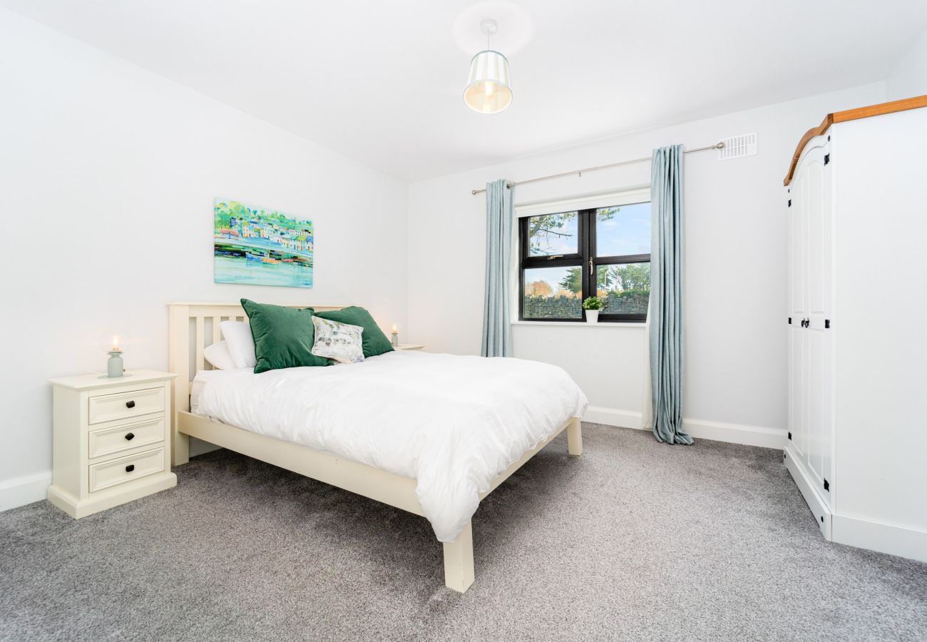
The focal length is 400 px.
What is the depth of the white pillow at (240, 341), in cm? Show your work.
Endpoints: (233, 320), (245, 368)
Actual size ≈ 32.7 cm
Size in the image = √((245 − 233)² + (368 − 320)²) = 49 px
Depth = focal length × actual size ÷ size in the image = 400 × 32.7 ÷ 49 = 266.9 cm
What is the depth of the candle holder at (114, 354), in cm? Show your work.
Endpoints: (117, 335), (114, 378)
Actual size ≈ 22.6 cm
Size in the image = √((117 − 114)² + (378 − 335)²) = 43 px
Depth = focal length × actual size ÷ size in the image = 400 × 22.6 ÷ 43 = 210.2 cm
